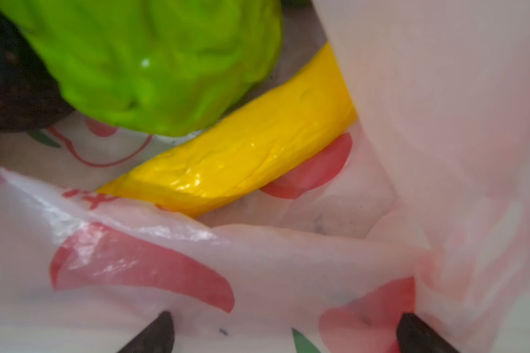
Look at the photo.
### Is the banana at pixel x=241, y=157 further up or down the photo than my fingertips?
In the photo, the banana at pixel x=241, y=157 appears further up.

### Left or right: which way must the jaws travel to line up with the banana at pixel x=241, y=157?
I'd say left.

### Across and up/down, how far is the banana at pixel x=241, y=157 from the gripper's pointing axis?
It's 1.5 cm left and 6.2 cm up.

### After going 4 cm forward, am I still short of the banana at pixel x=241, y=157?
No

